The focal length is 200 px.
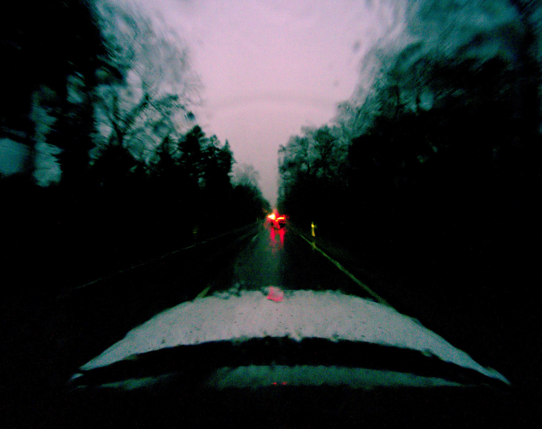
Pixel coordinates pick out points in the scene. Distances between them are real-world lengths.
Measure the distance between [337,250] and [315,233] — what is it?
215 inches

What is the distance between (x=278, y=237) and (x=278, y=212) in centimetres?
339

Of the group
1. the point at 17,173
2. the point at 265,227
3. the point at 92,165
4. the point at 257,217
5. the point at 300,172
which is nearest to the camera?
the point at 17,173

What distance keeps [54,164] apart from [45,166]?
370 mm

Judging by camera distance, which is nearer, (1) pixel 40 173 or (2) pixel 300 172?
(1) pixel 40 173

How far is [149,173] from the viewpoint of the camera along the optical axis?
2693 centimetres

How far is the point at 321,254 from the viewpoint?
8064 mm

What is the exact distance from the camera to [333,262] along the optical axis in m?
6.61

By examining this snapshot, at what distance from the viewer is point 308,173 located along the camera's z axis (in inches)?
1546

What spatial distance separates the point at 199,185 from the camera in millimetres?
34235

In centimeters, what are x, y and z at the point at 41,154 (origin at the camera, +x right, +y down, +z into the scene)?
(-1209, -303, 1054)

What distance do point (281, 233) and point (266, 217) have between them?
3012 mm

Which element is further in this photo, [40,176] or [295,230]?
[295,230]

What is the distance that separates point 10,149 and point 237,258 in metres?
13.2

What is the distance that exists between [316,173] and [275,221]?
15785 millimetres

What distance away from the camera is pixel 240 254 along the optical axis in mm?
7846

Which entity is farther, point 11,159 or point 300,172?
point 300,172

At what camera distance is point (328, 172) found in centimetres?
3273

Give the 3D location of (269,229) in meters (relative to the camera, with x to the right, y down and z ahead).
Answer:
(-0.75, 2.12, 27.67)

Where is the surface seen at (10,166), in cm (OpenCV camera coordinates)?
(-1317, -233, 1012)

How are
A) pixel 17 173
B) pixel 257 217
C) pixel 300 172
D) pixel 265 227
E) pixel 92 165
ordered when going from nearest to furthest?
pixel 17 173
pixel 92 165
pixel 265 227
pixel 300 172
pixel 257 217

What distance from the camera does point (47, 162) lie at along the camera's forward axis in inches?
418

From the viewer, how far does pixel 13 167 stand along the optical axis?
33.4 ft
